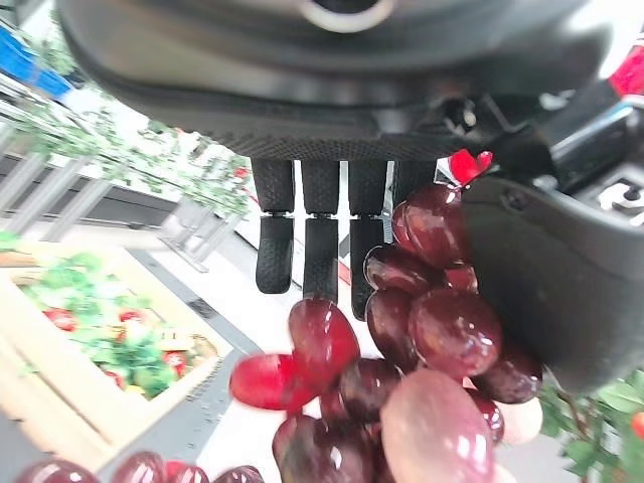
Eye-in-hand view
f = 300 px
The spot at pixel (455,274) is at a depth of 0.08 metres.
Of the spot at pixel (299,434) and the spot at pixel (274,40), nearest the camera position is the spot at pixel (274,40).
From the camera's viewpoint, the farther of the spot at pixel (74,396) and the spot at pixel (172,110) is the spot at pixel (74,396).
